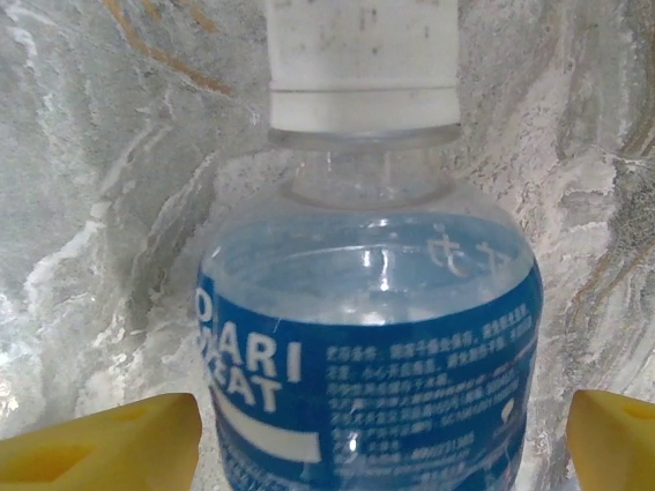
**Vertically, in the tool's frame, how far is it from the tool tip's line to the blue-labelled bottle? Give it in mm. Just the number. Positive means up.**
+36

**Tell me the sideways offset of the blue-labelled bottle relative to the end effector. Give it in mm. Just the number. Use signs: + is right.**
-2

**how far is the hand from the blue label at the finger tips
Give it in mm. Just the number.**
27

